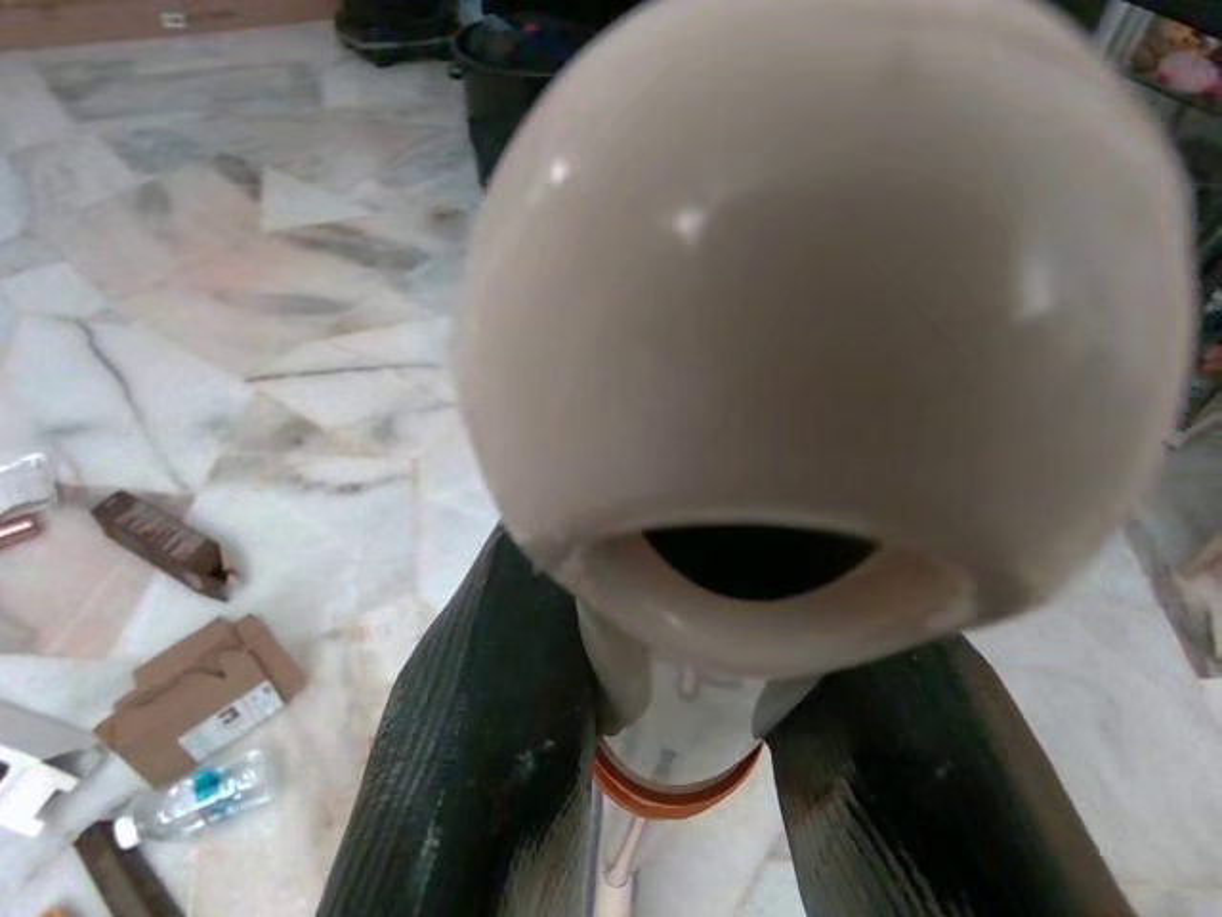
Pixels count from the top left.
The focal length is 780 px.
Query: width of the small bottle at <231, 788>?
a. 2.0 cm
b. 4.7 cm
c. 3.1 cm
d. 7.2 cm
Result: b.
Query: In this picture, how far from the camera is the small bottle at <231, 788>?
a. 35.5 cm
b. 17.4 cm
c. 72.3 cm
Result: c.
